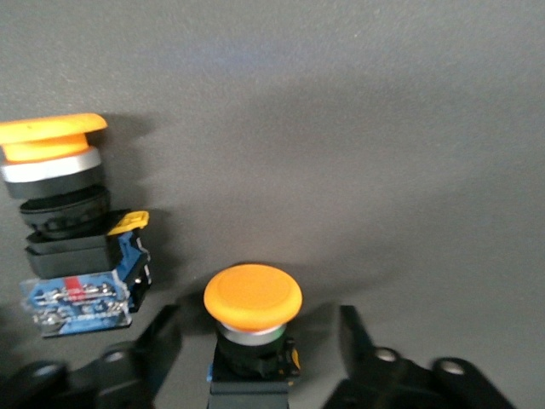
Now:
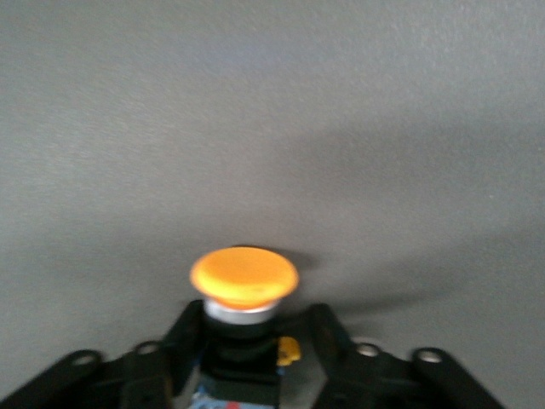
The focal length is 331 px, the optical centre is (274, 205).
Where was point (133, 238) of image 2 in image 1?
out of view
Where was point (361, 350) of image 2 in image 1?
on the gripper
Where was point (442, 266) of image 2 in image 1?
[312, 116]
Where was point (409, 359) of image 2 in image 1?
on the gripper
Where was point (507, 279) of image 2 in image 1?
[381, 126]
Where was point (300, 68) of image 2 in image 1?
out of view
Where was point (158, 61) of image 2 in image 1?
out of view
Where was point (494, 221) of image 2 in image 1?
[361, 59]
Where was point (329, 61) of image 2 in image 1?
out of view
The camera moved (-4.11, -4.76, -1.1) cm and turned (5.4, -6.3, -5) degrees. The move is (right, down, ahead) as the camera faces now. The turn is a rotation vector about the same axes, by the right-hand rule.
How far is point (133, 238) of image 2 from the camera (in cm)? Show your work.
Same point in image 1: out of view, so can't triangulate
Depth by eye ≈ 14.7 cm
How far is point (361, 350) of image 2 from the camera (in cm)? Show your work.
Same point in image 1: it moves with the camera, so can't triangulate
Depth by eye ≈ 11.1 cm
